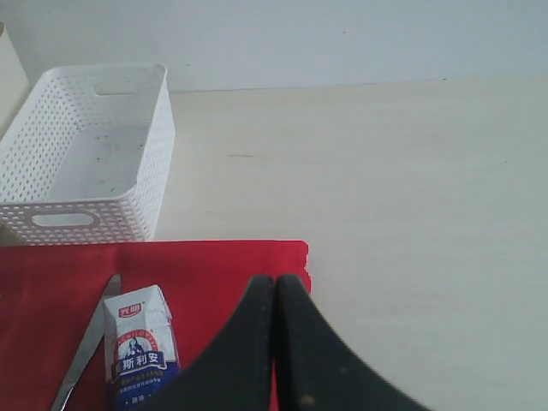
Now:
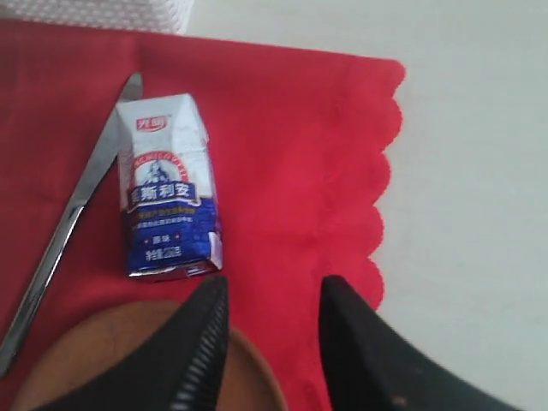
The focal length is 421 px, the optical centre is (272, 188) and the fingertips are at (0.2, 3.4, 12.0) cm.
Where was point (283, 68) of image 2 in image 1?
[225, 255]
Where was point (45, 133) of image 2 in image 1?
[43, 331]
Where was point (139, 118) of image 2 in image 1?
[120, 308]
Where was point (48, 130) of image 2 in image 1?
[45, 329]
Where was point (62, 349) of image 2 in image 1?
out of view
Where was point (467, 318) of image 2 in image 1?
out of view
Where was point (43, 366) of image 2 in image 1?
out of view
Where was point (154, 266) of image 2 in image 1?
out of view
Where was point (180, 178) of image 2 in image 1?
[151, 349]
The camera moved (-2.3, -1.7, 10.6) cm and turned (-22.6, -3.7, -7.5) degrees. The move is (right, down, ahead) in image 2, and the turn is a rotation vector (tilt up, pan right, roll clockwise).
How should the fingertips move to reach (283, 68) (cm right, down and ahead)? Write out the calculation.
Match in image 1: (225, 255)
Lens distortion: small
With the camera's turn undone = (225, 255) rotated by (22.6, 3.7, 7.5) degrees = (255, 82)
Disparity in x = 255 − 283 = -28 px
Pixels from centre = 255 − 272 = -17 px
Depth = (focal length × move right − pixels from centre × move ahead) / disparity = (421 × (-2.3) − (-17) × 10.6) / (-28) = (-968.3 − (-180.2)) / (-28) = -788.1 / (-28) = 28.1 cm
Right of the camera = (x − centre x) × depth / focal length = (283 − 272) × 28.1 / 421 = 0.7 cm
Down from the camera = (y − centre y) × depth / focal length = (68 − 188) × 28.1 / 421 = -8.0 cm
From the fingertips = (right, down, depth) − fingertips = (0.7, -8.0, 28.1) − (0.2, 3.4, 12.0) = (0.5, -11.4, 16.1) cm
Would the fingertips close on that exact spot? no
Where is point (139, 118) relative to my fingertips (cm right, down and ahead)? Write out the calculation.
Match in image 1: (120, 308)
Lens distortion: small, but there's too little parallax to triangulate reliably
Estimated depth ≈ 24.0 cm
Right of the camera = (x − centre x) × depth / focal length = (139 − 272) × 24.0 / 421 = -7.6 cm
Down from the camera = (y − centre y) × depth / focal length = (118 − 188) × 24.0 / 421 = -4.0 cm
From the fingertips = (right, down, depth) − fingertips = (-7.6, -4.0, 24.0) − (0.2, 3.4, 12.0) = (-7.8, -7.4, 12.0) cm
Would the fingertips close on that exact spot? no
